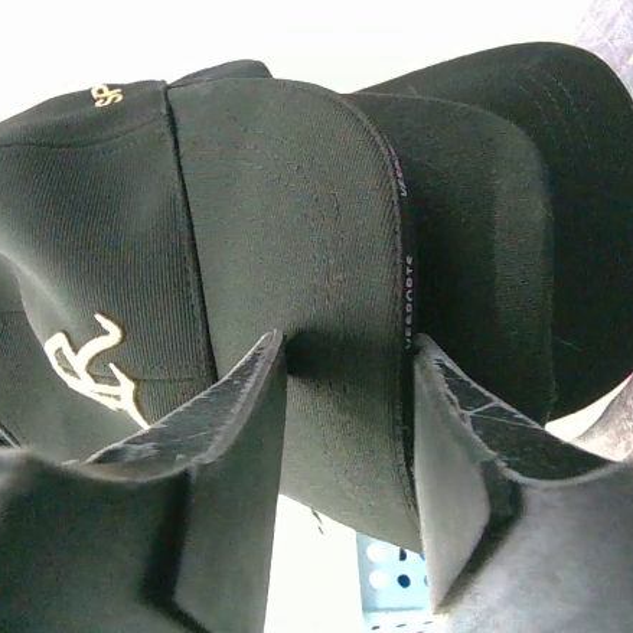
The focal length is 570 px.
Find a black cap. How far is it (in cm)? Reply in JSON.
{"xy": [120, 237], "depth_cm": 18.9}
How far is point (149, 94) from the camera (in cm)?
20.2
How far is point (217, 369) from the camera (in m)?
0.183
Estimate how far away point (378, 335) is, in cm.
14.7
